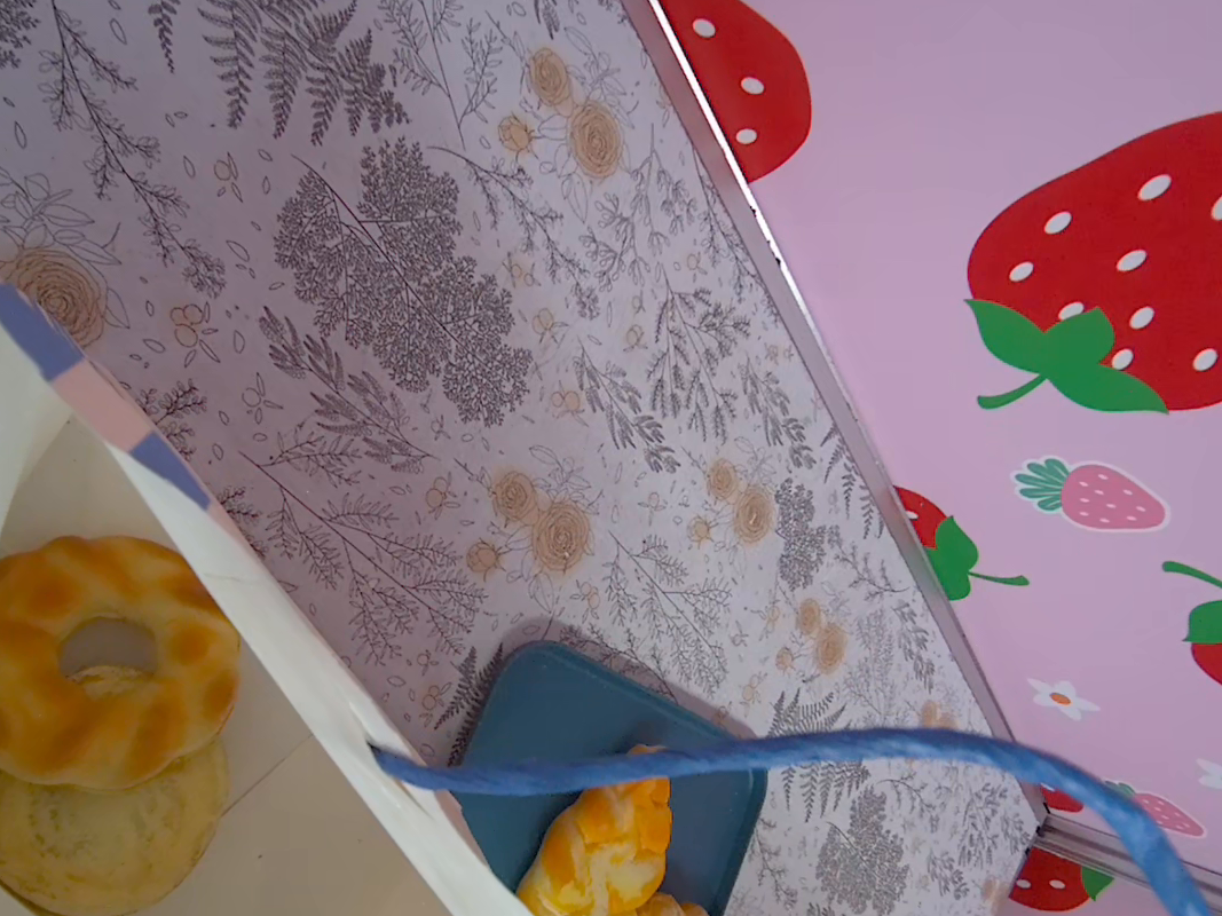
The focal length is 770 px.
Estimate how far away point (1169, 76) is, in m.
0.347
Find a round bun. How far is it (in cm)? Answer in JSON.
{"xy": [52, 729], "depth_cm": 28.0}
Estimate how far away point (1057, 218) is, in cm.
42.0
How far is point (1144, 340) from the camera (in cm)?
43.9
